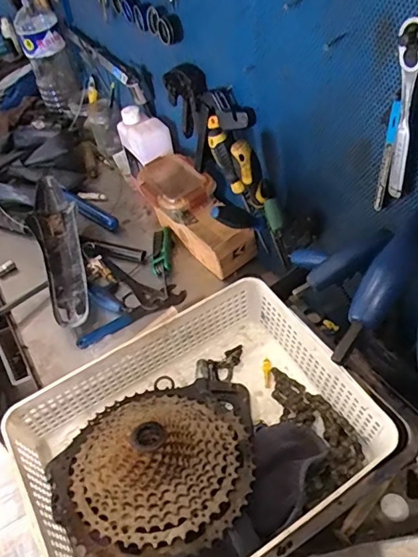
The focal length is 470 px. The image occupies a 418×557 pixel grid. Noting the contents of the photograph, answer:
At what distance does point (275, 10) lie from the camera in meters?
0.524

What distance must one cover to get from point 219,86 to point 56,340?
0.469 meters

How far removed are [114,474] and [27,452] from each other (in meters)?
0.110

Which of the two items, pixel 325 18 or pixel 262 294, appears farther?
pixel 262 294

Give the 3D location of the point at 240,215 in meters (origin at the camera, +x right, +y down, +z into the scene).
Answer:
(0.043, -0.089, 0.654)

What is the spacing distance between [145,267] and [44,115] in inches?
23.61

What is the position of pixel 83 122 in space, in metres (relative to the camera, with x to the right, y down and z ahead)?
(-0.301, -0.373, 1.112)

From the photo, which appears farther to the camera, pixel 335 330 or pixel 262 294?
pixel 335 330

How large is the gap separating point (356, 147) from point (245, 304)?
0.228m

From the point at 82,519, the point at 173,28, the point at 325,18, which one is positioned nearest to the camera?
the point at 82,519

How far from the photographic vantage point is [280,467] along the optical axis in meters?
0.469

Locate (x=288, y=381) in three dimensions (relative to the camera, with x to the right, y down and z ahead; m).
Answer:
(0.095, 0.123, 0.564)

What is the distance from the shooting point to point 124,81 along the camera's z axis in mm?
883

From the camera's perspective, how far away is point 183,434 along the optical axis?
46.8 centimetres

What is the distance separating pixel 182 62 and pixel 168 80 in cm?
3.8

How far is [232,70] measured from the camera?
0.654m

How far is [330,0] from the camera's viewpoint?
462 mm

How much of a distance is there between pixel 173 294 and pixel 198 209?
0.500 ft

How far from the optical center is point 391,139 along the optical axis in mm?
469

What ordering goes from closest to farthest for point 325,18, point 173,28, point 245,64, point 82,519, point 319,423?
1. point 82,519
2. point 325,18
3. point 319,423
4. point 245,64
5. point 173,28

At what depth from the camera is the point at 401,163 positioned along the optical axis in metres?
0.469

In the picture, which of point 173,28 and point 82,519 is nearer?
point 82,519

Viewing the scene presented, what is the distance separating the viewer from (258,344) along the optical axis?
1.993ft
